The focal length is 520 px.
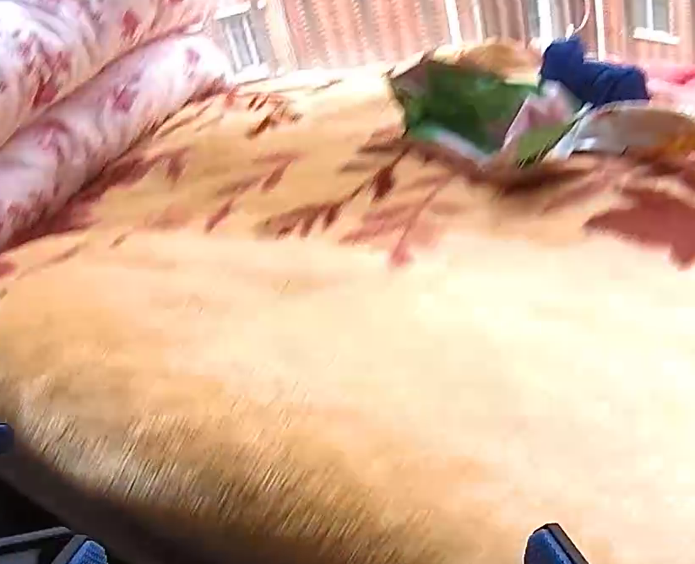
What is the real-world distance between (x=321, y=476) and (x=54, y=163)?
524 mm

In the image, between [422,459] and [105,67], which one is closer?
[422,459]

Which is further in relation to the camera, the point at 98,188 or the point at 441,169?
the point at 98,188

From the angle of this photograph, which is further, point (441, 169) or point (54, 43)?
point (54, 43)

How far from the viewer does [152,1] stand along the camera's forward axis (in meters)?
0.627

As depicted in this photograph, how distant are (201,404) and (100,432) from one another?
0.068 metres

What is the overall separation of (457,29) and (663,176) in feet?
1.792

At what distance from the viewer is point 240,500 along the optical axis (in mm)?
184

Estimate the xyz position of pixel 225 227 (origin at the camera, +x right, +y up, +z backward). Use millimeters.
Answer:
(-95, 45, -403)

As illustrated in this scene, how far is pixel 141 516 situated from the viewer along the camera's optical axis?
212mm

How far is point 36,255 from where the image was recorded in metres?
0.398

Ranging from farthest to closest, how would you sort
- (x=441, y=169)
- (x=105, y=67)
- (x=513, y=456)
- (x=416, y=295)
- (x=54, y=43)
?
(x=105, y=67)
(x=54, y=43)
(x=441, y=169)
(x=416, y=295)
(x=513, y=456)

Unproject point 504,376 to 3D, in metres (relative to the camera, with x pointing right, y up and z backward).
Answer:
(0.061, -0.035, -0.193)

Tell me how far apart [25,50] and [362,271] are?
47.9 centimetres

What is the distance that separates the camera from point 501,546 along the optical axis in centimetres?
14.3

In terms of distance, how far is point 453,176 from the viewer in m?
0.403

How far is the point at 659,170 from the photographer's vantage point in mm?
368

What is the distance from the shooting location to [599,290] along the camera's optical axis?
0.855ft

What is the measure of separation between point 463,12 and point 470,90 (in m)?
0.472

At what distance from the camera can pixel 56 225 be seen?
50.9cm

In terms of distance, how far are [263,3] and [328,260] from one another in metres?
0.811

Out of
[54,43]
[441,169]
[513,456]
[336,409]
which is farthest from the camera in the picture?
[54,43]

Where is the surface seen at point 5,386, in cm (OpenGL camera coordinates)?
(-21.9, -5.7, -27.6)
